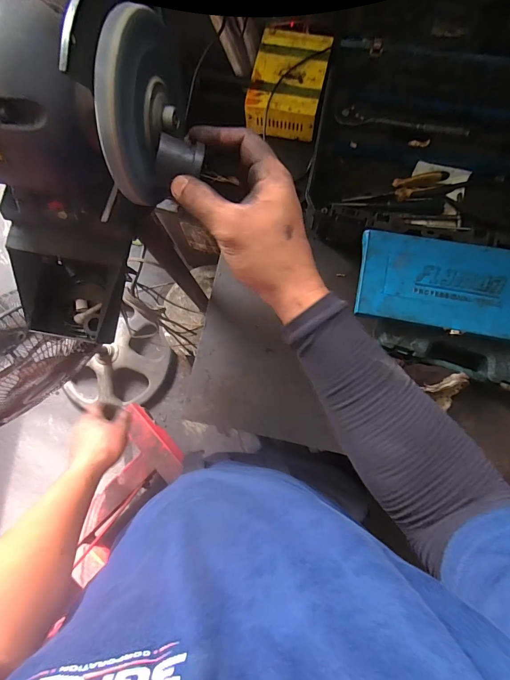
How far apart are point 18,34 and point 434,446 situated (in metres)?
0.441

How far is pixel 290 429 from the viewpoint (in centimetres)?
67.2

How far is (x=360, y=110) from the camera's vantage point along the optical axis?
66.8cm

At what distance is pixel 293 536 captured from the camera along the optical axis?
296 millimetres

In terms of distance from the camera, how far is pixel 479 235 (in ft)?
1.960

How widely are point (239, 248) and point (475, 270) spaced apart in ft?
1.570

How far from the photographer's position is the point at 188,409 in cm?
67.4

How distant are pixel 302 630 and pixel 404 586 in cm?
7.2

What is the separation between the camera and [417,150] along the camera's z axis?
67.4 cm

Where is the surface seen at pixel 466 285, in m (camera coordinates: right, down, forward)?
(0.343, -0.089, 0.577)

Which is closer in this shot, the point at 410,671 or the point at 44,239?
the point at 410,671

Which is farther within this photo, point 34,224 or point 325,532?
point 34,224

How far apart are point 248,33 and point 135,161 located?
0.944 metres

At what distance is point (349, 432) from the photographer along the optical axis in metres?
0.316

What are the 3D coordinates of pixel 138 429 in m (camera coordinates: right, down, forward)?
(-0.403, 0.311, 1.230)

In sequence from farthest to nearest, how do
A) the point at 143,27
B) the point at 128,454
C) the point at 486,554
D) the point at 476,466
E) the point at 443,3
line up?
the point at 128,454 > the point at 443,3 > the point at 476,466 > the point at 143,27 > the point at 486,554

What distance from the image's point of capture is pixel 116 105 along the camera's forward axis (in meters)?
0.250

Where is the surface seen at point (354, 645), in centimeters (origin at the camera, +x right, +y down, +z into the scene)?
(5.2, 16.1, 18.7)

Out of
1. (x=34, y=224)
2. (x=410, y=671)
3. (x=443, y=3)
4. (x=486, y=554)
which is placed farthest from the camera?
(x=443, y=3)

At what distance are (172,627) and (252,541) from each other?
0.101 m

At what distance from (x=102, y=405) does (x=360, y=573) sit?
527 millimetres

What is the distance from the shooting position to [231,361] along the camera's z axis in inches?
26.64
